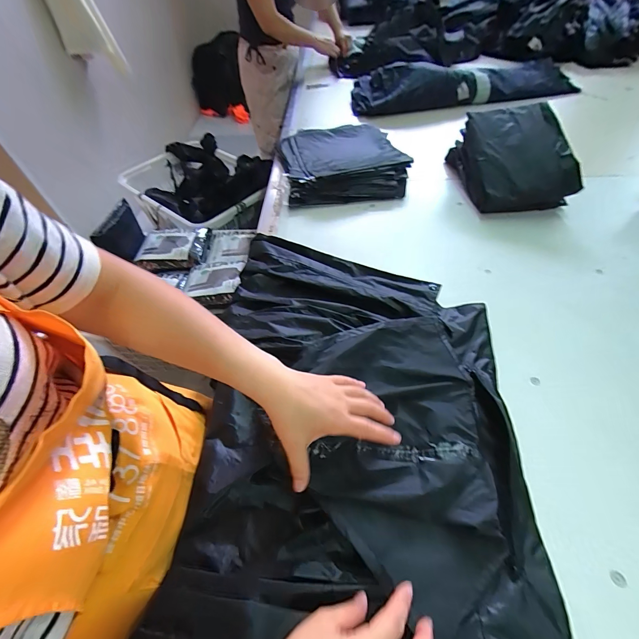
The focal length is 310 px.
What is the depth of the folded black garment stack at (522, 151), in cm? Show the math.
Endpoints: (445, 161), (578, 161)
Actual size ≈ 34.1 cm
Apparent size = 578 - 445 = 133 px
Depth = focal length · actual size / apparent size = 310 · 34.1 / 133 = 79.5 cm
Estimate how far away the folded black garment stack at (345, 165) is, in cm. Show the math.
Endpoints: (283, 170), (413, 159)
Actual size ≈ 37.3 cm
Apparent size = √((413 - 283)² + (170 - 159)²) = 130 px
Depth = focal length · actual size / apparent size = 310 · 37.3 / 130 = 88.9 cm
